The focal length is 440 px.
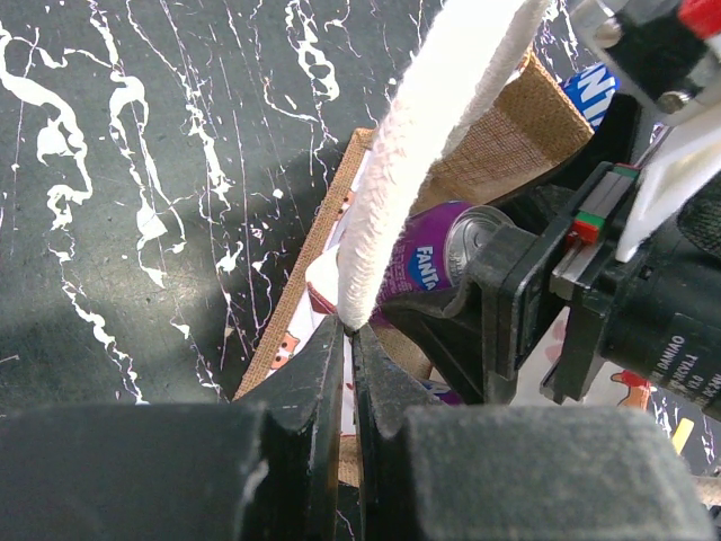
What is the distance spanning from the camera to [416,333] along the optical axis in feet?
0.690

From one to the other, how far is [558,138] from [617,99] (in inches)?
1.97

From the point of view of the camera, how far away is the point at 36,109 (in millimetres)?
224

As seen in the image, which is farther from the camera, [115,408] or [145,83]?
[145,83]

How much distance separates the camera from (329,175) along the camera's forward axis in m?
0.305

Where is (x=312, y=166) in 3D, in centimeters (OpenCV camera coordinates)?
(-2.7, -7.3, 29.9)

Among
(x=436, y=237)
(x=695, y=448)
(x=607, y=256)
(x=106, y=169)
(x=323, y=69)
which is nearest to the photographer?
(x=607, y=256)

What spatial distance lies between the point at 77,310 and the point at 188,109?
13.0 cm

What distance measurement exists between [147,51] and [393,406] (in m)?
0.264

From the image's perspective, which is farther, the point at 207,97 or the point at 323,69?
the point at 323,69

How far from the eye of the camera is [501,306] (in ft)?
0.403

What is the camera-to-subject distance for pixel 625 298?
0.134m

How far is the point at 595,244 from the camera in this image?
0.123 m

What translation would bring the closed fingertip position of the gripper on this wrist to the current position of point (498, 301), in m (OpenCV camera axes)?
(0.042, -0.011, -0.027)

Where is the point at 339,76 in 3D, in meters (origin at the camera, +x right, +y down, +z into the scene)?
(-0.009, -0.142, 0.316)

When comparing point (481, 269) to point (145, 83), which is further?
point (145, 83)

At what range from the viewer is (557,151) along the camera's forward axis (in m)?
0.215

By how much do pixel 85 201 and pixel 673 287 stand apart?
261mm

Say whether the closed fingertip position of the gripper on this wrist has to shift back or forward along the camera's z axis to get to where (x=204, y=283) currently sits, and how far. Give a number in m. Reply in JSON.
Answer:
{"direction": "forward", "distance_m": 0.108}

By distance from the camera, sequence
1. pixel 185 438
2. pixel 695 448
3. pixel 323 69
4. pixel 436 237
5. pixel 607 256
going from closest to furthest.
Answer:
1. pixel 185 438
2. pixel 607 256
3. pixel 436 237
4. pixel 323 69
5. pixel 695 448

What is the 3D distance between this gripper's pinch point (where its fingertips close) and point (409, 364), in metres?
0.175

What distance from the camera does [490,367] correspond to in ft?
0.507

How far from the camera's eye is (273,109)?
0.947 ft

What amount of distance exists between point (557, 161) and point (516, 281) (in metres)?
0.134

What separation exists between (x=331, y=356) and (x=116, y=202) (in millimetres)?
188

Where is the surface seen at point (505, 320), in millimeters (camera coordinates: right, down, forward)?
(44, 14, 127)

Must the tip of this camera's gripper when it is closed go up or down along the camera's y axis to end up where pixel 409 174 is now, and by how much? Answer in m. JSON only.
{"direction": "up", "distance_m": 0.037}
